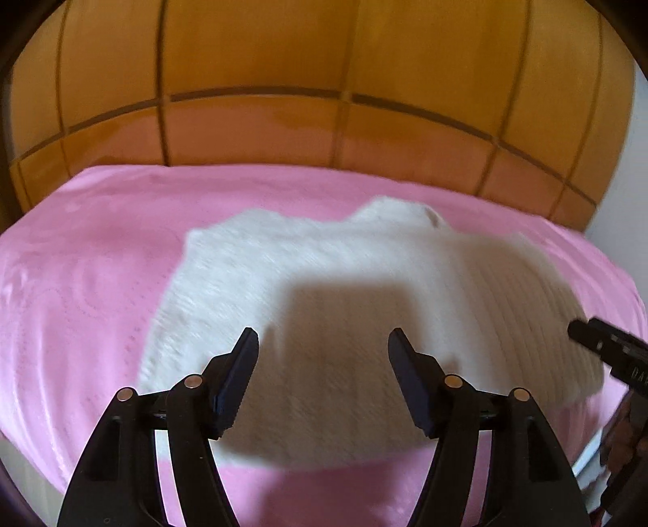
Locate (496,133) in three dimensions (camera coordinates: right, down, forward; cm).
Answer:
(40.8, -32.3, 41.8)

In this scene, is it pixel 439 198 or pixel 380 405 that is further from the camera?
pixel 439 198

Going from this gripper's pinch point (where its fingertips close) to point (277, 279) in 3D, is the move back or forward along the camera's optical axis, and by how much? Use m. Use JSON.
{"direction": "forward", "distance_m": 0.076}

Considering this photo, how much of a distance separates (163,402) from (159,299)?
14.9 centimetres

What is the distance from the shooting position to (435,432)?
57 mm

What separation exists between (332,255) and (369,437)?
0.160 m

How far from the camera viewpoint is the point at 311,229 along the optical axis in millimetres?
255

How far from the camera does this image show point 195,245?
0.728 feet

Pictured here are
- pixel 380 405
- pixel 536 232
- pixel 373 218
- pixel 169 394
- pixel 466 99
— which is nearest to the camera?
pixel 169 394

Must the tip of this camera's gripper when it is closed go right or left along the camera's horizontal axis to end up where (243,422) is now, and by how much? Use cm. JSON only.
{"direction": "left", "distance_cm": 4.9}

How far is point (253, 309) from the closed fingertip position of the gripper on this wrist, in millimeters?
76

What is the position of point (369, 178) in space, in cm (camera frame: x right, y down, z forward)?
(8.7, -17.8, 45.4)

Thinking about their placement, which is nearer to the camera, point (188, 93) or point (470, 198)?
point (188, 93)

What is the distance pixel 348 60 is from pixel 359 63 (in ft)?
0.068

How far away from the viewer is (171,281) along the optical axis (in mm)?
194

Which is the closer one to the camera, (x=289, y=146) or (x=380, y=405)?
(x=380, y=405)

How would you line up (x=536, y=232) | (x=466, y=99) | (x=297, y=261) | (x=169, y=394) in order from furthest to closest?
(x=536, y=232), (x=466, y=99), (x=297, y=261), (x=169, y=394)

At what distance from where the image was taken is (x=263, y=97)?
0.363 meters

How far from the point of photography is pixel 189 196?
1.064ft

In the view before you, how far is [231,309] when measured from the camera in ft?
0.589

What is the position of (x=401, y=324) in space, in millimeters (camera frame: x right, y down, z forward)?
(61, 43, 189)

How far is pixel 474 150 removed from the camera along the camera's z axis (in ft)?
1.481

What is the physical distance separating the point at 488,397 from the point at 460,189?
1.943ft

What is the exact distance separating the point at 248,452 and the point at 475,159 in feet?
2.140

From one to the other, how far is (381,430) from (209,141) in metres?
0.524

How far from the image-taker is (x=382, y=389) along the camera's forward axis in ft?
0.495

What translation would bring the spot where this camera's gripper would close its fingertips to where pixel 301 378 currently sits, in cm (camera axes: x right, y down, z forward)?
(-1.5, 3.5, 2.1)
